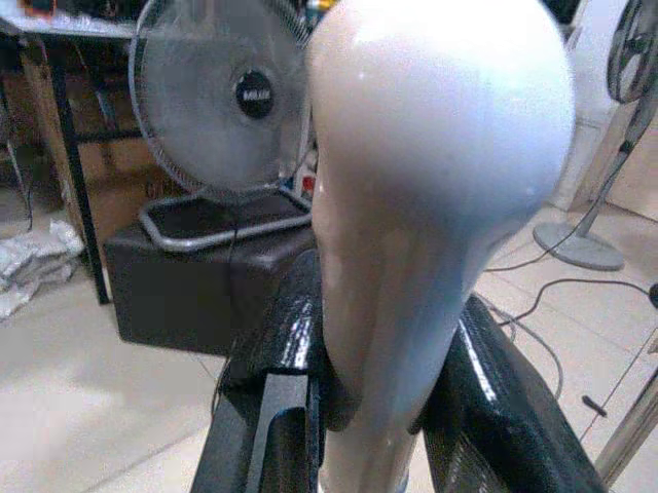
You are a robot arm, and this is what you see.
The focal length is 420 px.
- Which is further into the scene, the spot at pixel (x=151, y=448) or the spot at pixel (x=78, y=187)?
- The spot at pixel (x=78, y=187).
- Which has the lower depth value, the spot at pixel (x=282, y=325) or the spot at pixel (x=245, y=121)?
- The spot at pixel (x=282, y=325).
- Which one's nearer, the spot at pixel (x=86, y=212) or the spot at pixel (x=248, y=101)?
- The spot at pixel (x=248, y=101).
